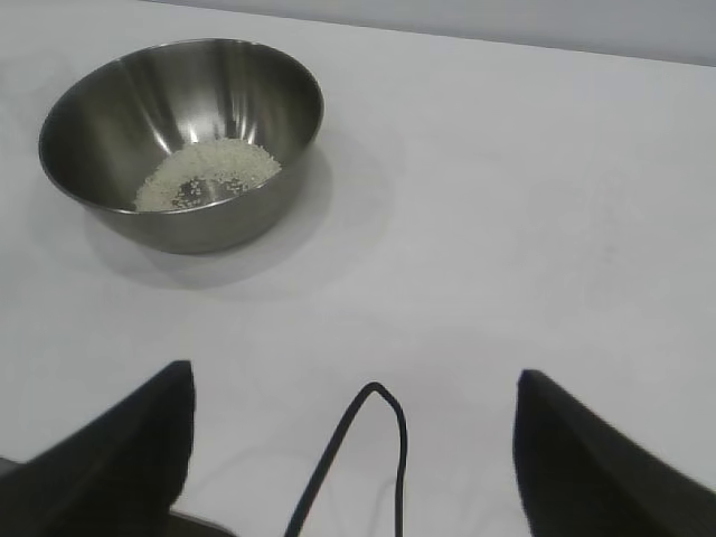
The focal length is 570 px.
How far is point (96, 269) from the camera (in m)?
0.45
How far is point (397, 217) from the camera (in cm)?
49.3
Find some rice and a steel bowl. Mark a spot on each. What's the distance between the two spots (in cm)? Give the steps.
Rice: at (229, 167), depth: about 52.1 cm
Steel bowl: at (165, 97), depth: about 51.5 cm
Difference across the image: about 8.3 cm
Depth difference = 52.1 - 51.5 = 0.6 cm
Distance = sqrt(difference across the image^2 + depth difference^2) = sqrt(8.3^2 + 0.6^2) = 8.3 cm
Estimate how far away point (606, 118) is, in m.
0.58
